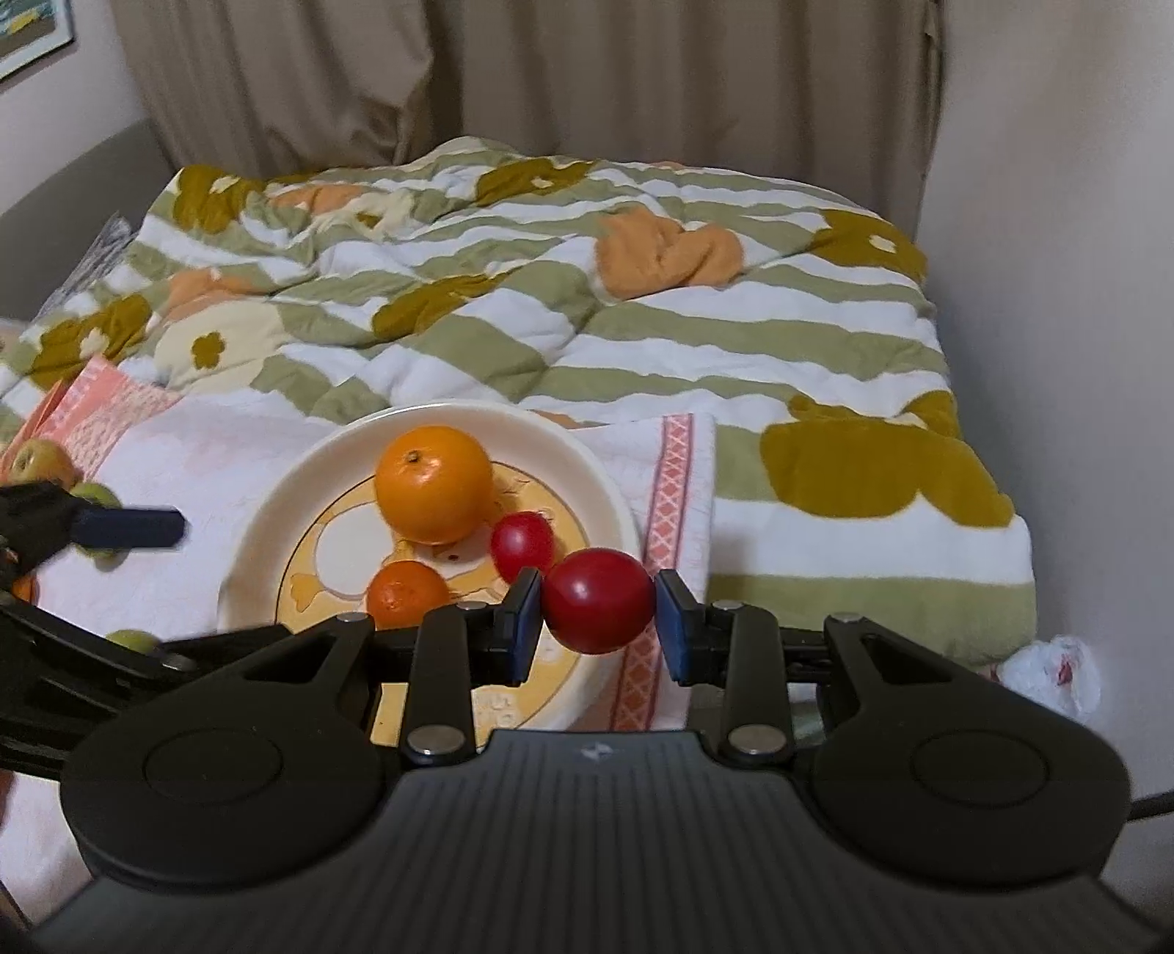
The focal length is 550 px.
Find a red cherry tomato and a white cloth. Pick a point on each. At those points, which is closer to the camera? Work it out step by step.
Red cherry tomato: at (596, 597), depth ≈ 13.2 cm
White cloth: at (205, 459), depth ≈ 32.2 cm
Compare the depths: 13.2 < 32.2
Closer to the camera: red cherry tomato
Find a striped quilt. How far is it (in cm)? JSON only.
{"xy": [585, 293], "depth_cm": 70.4}
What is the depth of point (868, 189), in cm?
109.8
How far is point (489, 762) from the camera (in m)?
0.053
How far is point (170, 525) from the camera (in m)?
0.184
